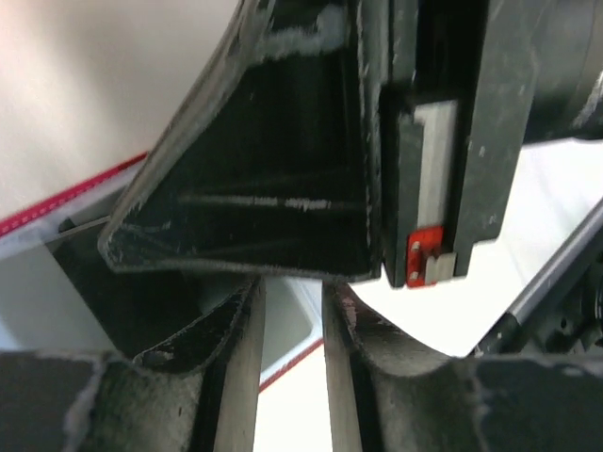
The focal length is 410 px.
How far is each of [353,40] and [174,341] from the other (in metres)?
0.068

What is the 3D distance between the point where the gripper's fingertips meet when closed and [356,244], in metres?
0.048

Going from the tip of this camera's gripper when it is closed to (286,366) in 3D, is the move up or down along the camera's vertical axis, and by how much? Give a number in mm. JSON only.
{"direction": "down", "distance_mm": 41}

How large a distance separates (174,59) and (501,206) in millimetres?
121

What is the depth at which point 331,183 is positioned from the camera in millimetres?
102

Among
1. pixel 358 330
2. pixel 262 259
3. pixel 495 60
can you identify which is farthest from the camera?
pixel 262 259

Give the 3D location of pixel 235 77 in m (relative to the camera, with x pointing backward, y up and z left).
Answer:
(-0.082, 0.030, 0.013)

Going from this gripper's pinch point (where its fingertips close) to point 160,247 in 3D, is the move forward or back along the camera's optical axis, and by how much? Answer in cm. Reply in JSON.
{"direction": "back", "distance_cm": 3.3}

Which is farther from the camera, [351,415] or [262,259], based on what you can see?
[262,259]

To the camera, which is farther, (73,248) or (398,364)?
(73,248)

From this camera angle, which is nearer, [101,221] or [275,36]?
[275,36]

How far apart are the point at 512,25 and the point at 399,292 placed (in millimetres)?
154

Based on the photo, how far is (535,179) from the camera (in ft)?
0.803

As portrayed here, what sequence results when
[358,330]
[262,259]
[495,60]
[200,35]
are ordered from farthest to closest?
[200,35]
[262,259]
[358,330]
[495,60]

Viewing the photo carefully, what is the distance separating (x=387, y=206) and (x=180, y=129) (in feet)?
0.169

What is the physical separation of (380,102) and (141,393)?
63mm

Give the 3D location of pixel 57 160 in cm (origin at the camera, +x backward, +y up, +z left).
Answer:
(-13.2, 2.1, 8.0)

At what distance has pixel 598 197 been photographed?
277 mm

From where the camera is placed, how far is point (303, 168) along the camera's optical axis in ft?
0.335

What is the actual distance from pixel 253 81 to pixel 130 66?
7.7 centimetres

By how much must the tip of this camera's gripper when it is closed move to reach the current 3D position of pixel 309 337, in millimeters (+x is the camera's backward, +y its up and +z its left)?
(-29, -30, -7)

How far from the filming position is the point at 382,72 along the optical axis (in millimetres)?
74

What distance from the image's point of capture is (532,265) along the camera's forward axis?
0.814 feet

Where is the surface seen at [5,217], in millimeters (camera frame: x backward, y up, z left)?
(-126, 3, 93)

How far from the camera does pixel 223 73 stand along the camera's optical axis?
82 millimetres

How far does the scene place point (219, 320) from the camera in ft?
0.308

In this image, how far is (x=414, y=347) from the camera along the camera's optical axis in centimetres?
7.8
